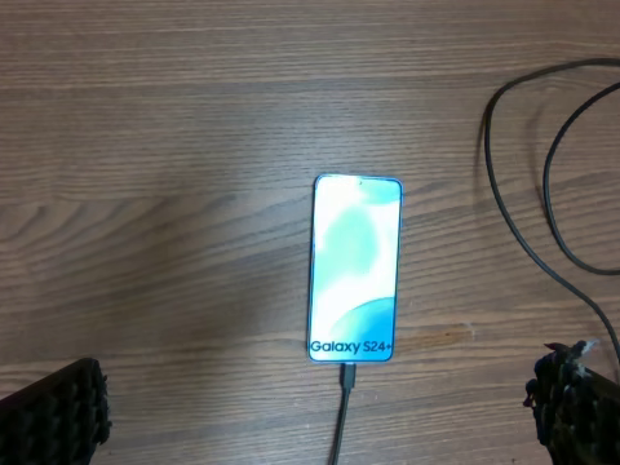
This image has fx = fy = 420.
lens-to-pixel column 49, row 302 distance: 32.5 centimeters
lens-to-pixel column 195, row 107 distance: 33.9 centimeters
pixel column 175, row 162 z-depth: 33.8 centimeters
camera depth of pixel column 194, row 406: 34.6 centimeters
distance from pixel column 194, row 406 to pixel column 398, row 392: 17.7 centimeters
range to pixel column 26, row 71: 31.8 centimeters
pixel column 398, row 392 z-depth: 37.4 centimeters
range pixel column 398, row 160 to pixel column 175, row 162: 18.8 centimeters
